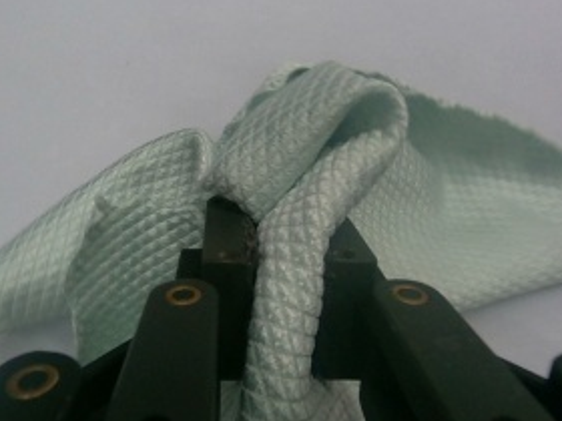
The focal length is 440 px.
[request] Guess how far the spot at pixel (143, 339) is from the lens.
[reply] From where the picture was taken, the spot at pixel (143, 339) is about 0.059 m away.
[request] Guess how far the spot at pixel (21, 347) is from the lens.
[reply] From where the picture was taken, the spot at pixel (21, 347) is about 0.101 m away.
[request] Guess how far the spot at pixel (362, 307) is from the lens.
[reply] From where the picture was taken, the spot at pixel (362, 307) is about 0.078 m away.
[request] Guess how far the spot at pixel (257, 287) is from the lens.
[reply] From where the picture was taken, the spot at pixel (257, 287) is about 0.079 m away.
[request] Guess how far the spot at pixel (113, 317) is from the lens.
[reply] From where the picture was taken, the spot at pixel (113, 317) is about 0.099 m away.
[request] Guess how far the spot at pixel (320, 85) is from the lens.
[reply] From where the picture was taken, the spot at pixel (320, 85) is about 0.099 m away.
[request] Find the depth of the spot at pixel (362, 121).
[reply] The image puts the spot at pixel (362, 121) at a depth of 0.099 m.
